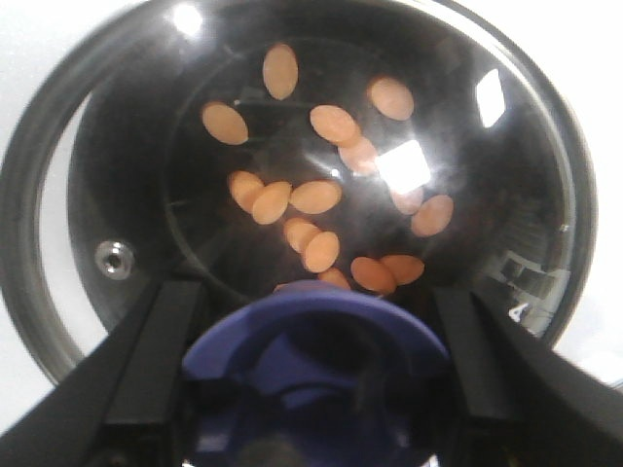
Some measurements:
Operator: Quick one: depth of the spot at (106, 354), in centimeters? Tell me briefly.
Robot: The distance between the lens and the spot at (106, 354) is 8.3 cm.
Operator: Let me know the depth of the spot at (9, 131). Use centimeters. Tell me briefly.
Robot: The range from the camera to the spot at (9, 131) is 24.2 cm.
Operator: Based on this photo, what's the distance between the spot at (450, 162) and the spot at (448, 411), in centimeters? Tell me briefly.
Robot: Between the spot at (450, 162) and the spot at (448, 411), the distance is 18.0 cm.
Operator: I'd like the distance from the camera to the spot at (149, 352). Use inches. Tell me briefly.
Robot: The depth of the spot at (149, 352) is 3.4 in.
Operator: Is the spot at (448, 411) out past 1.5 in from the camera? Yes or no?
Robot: yes
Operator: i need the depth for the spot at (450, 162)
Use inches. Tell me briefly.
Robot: Seen from the camera, the spot at (450, 162) lies at a depth of 9.8 in.
